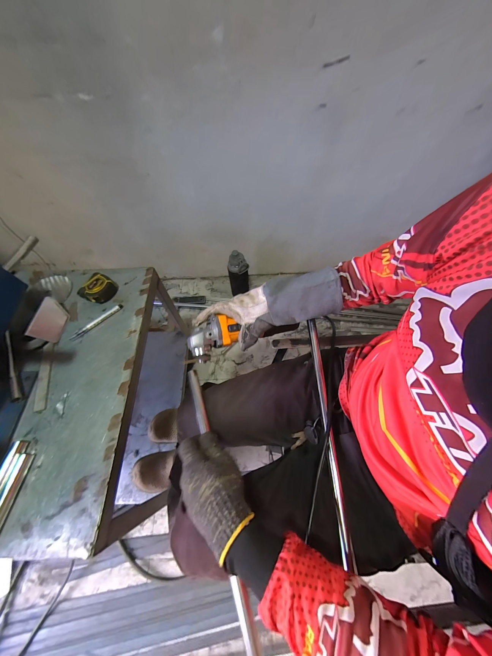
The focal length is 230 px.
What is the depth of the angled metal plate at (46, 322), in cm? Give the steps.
Edge pixels: (55, 299), (34, 338)
Physical size ≈ 10.6 cm
Size in the image = √((55 − 34)² + (338 − 299)²) = 44 px
Depth = focal length × physical size / size in the image = 230 × 10.6 / 44 = 55.4 cm
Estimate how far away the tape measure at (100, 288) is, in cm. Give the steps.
Edge pixels: (107, 276), (88, 301)
Physical size ≈ 8.3 cm
Size in the image = √((107 − 88)² + (301 − 276)²) = 31 px
Depth = focal length × physical size / size in the image = 230 × 8.3 / 31 = 61.6 cm
